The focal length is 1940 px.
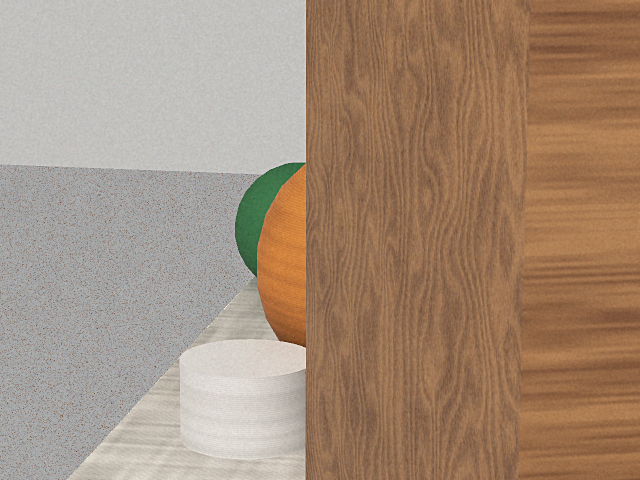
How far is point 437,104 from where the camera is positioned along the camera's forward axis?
0.269 metres

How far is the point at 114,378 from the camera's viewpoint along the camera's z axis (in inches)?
131.08

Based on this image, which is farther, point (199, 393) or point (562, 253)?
point (199, 393)

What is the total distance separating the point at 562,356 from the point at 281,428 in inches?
9.78

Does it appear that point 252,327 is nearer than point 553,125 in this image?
No

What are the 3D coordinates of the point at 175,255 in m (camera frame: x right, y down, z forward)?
(-0.314, 0.034, 4.220)

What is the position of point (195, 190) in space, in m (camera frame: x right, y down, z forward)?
(-0.315, -0.125, 4.915)

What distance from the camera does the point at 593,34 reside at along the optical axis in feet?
0.730

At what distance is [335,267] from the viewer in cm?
35.6

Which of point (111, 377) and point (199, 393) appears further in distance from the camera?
point (111, 377)

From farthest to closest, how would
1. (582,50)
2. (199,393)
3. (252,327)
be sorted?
1. (252,327)
2. (199,393)
3. (582,50)

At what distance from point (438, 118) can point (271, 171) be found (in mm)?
354

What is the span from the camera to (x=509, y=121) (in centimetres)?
23.2

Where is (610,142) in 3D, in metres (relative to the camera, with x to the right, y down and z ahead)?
(0.034, -0.011, 0.226)

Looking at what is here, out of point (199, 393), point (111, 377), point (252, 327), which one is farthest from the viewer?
point (111, 377)

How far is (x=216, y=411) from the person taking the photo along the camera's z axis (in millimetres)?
472

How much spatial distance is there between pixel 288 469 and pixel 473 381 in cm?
21.7

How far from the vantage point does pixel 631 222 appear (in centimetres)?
22.8

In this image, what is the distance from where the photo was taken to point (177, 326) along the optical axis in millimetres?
3656

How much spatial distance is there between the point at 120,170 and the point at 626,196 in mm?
4982

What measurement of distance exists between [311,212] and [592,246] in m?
0.156

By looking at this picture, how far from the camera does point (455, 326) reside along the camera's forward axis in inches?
10.35

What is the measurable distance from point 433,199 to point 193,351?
225 mm
